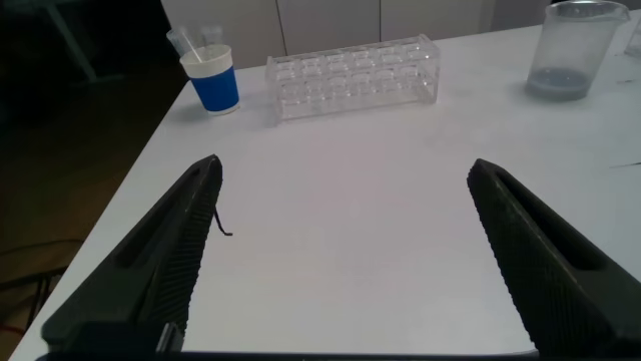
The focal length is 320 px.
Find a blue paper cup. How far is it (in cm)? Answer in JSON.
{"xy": [210, 70], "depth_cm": 47.5}
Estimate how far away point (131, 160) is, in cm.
194.3
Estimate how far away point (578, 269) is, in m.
0.073
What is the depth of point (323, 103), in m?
0.472
